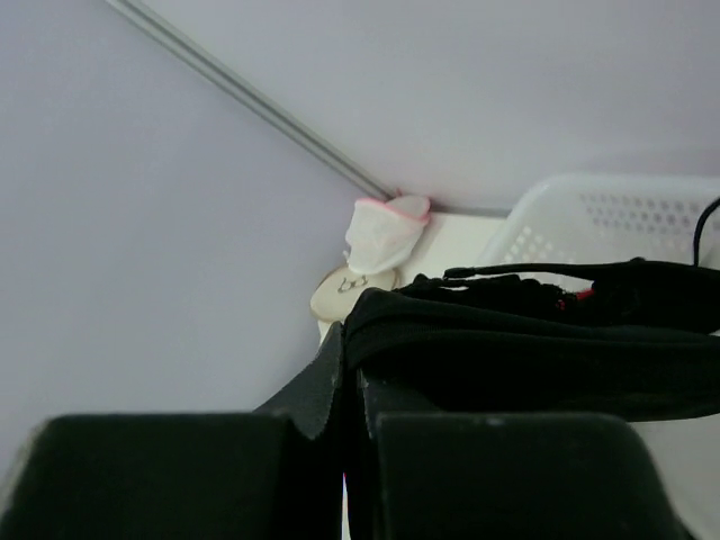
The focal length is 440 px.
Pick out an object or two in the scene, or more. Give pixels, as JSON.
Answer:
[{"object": "bra", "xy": [541, 350]}]

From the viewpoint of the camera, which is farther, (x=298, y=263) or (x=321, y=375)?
(x=298, y=263)

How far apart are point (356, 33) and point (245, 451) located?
440 mm

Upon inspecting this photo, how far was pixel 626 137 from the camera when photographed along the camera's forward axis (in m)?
0.33

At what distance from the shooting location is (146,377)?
782 mm

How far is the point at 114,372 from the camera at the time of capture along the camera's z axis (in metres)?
0.76

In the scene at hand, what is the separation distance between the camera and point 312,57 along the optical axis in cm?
50.5

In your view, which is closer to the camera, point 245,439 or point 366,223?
point 245,439

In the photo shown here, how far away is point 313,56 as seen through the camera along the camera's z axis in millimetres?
500

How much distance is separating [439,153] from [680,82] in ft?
1.01

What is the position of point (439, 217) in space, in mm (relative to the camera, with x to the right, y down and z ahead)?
(135, -89, 730)

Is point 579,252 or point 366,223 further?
point 366,223

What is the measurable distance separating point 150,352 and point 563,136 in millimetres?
726

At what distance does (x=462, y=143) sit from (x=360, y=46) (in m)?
0.15

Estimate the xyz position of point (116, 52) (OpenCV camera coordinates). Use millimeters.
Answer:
(-376, -341, 677)

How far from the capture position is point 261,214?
806mm

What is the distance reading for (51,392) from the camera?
728 mm

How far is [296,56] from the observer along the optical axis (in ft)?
1.72
